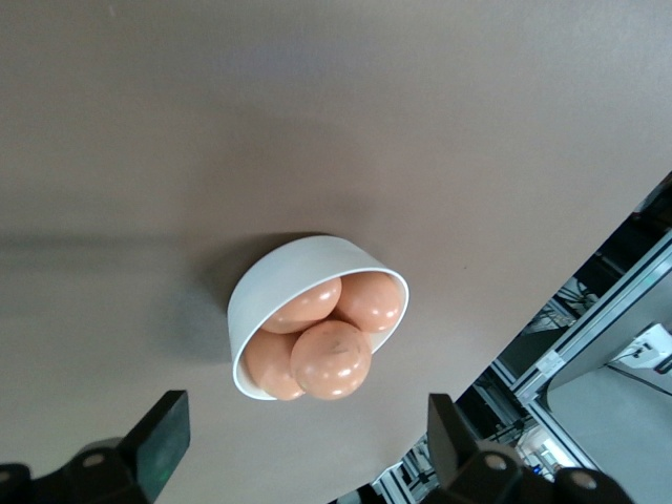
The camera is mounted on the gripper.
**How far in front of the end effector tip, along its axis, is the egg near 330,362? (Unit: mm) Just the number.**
55

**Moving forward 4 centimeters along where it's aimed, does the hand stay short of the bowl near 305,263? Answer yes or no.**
Yes.

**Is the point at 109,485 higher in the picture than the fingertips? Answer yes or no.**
No.

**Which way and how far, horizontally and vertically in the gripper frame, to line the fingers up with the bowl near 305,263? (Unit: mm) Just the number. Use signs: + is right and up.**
-7, 48

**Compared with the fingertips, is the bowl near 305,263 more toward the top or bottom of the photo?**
Top.

